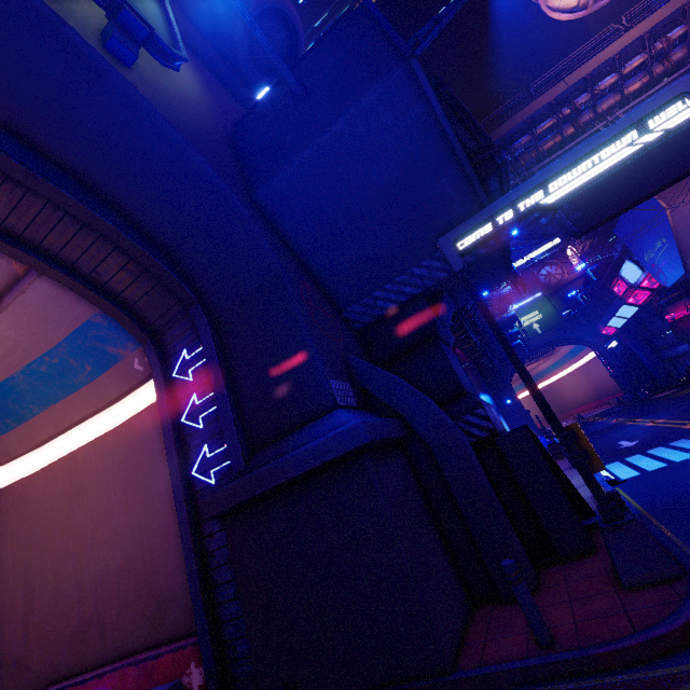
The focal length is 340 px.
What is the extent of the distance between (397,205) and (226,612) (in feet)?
34.6

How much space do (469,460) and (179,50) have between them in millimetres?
11697

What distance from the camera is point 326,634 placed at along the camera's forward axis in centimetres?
614

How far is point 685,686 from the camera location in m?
3.66

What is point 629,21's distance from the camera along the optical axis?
222 feet

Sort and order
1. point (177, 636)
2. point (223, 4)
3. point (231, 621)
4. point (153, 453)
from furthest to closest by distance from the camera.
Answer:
point (223, 4), point (153, 453), point (177, 636), point (231, 621)

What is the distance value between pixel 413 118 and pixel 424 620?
1014 cm

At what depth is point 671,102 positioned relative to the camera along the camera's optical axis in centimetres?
651

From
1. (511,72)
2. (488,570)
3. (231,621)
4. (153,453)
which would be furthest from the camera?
(511,72)

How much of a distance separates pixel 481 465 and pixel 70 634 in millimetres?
12756

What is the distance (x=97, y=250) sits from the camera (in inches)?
350

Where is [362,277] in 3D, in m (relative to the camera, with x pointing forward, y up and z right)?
(10.19, 1.99, 0.53)

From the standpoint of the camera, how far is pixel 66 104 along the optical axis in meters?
7.00

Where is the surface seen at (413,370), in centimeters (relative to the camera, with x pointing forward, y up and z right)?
(1048, -77, 208)

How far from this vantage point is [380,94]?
8.05 m

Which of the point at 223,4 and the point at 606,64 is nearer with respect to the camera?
the point at 223,4

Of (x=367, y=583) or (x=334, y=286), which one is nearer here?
(x=367, y=583)

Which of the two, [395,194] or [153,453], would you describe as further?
[153,453]

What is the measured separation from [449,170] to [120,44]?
7.47 metres

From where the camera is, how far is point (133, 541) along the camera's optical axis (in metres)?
10.1

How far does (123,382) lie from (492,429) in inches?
441

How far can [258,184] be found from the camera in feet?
30.7

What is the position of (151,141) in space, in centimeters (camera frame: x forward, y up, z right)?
(771, 454, -432)
